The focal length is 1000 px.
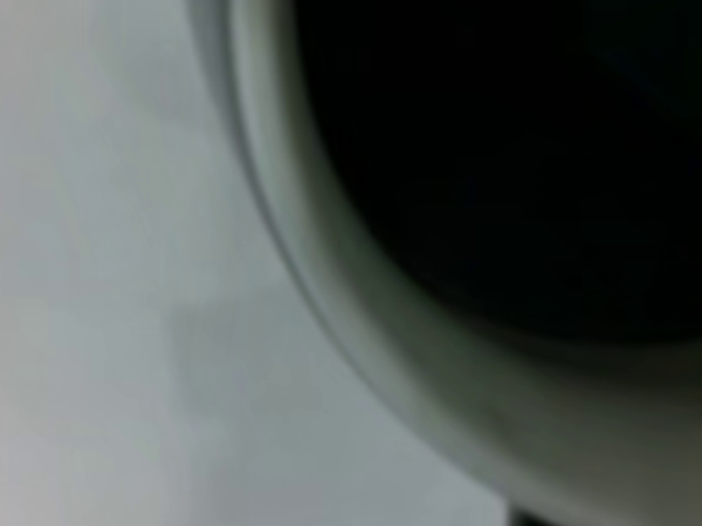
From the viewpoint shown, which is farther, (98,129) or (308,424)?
(308,424)

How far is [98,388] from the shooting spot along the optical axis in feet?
0.64

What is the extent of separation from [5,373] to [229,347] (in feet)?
0.14

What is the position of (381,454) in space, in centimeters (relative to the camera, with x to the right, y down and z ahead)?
(0.6, 3.9, 20.7)

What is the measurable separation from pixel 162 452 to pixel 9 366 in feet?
0.11

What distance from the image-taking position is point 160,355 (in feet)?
0.64

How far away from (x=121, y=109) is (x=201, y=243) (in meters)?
0.03

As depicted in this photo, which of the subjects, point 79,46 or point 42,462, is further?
point 42,462

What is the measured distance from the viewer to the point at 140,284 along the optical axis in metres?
0.19

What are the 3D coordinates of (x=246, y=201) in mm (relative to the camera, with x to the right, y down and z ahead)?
(-19, -11, 184)

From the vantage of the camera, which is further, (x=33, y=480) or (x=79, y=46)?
(x=33, y=480)

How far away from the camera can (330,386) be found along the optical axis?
0.658ft

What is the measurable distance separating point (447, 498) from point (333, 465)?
26mm

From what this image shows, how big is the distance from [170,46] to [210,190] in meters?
0.03

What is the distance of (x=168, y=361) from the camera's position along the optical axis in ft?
0.64

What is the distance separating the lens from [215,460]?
20.4cm

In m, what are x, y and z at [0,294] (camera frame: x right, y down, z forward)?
(-0.064, 0.006, 0.186)

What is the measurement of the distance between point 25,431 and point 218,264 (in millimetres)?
50

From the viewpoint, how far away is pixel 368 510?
0.21 m

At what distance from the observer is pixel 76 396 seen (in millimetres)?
195

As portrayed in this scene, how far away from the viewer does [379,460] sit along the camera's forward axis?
0.21m
